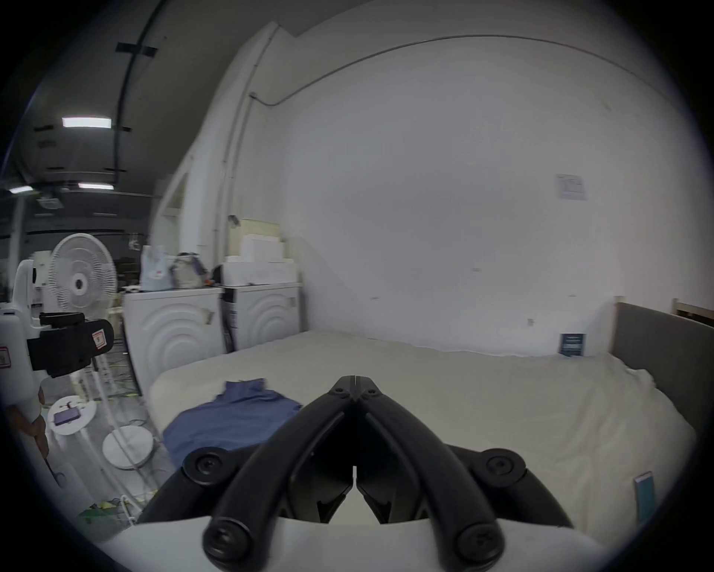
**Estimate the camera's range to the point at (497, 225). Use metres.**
Looks like 0.998 m.

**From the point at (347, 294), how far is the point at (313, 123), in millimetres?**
Looks like 1736 mm.

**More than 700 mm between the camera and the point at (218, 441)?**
no

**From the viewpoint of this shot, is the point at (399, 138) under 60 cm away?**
no

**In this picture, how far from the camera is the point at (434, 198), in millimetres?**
Estimated at 1186 mm.

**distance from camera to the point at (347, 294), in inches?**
Close to 60.7 in.

